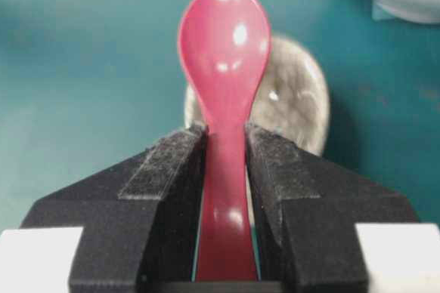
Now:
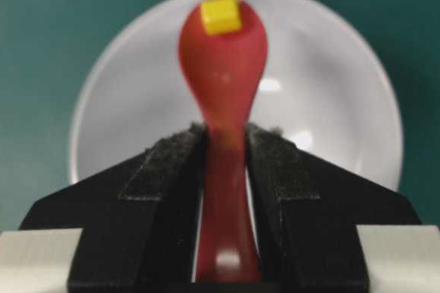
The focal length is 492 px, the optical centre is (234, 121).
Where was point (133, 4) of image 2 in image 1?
out of view
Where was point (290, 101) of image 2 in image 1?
out of view
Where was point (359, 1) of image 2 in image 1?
out of view
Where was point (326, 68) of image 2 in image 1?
out of view
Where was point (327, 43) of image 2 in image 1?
out of view
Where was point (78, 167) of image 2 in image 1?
out of view
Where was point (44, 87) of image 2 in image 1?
out of view
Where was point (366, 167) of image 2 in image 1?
out of view
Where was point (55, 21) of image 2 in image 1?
out of view
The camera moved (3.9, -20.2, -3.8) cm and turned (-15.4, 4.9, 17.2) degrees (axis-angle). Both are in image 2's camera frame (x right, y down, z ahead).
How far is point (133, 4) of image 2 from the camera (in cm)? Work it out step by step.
In image 1: out of view, so can't triangulate
Depth ≈ 32.6 cm
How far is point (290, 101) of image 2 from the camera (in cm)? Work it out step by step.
In image 1: out of view, so can't triangulate
Depth ≈ 28.0 cm
